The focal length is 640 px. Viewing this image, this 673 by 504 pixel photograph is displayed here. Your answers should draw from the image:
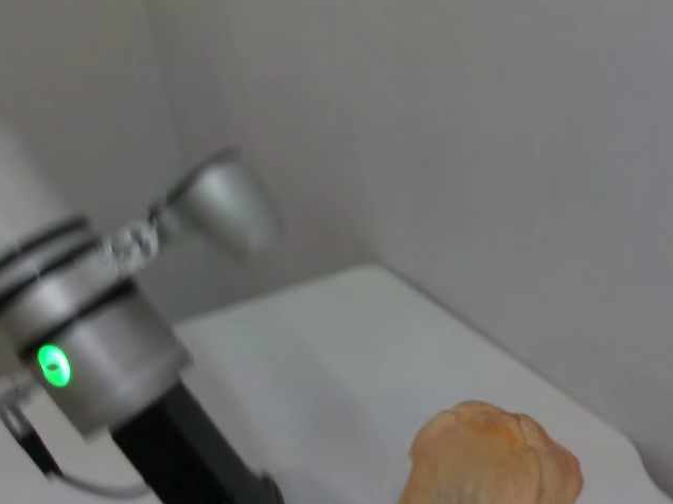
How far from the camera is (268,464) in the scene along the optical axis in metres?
0.499

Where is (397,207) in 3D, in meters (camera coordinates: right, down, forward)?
(0.069, -0.051, 0.721)

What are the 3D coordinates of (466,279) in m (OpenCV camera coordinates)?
(0.131, 0.027, 0.644)

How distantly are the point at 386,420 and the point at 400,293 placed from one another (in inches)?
8.35

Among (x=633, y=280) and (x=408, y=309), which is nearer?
(x=633, y=280)

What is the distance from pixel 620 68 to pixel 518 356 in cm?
28.2

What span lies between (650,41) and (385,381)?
341mm

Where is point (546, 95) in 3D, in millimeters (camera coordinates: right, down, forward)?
(156, -116, 480)

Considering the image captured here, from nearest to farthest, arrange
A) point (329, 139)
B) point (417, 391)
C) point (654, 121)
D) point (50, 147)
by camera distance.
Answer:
point (654, 121)
point (417, 391)
point (329, 139)
point (50, 147)

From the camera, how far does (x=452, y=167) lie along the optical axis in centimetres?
61.0

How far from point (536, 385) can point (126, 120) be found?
931mm

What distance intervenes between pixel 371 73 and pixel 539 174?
0.242 metres

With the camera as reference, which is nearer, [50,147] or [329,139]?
[329,139]

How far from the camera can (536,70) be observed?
480 millimetres

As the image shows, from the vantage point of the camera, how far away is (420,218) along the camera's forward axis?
2.255ft

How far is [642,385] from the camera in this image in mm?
475

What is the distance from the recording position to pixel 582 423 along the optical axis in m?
0.509

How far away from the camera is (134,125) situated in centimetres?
121.4

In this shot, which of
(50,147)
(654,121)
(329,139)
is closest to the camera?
(654,121)

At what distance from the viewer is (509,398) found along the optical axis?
544mm

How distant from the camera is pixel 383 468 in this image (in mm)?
485

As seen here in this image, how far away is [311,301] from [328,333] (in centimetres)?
6.9

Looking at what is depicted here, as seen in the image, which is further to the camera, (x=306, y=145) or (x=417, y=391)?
(x=306, y=145)
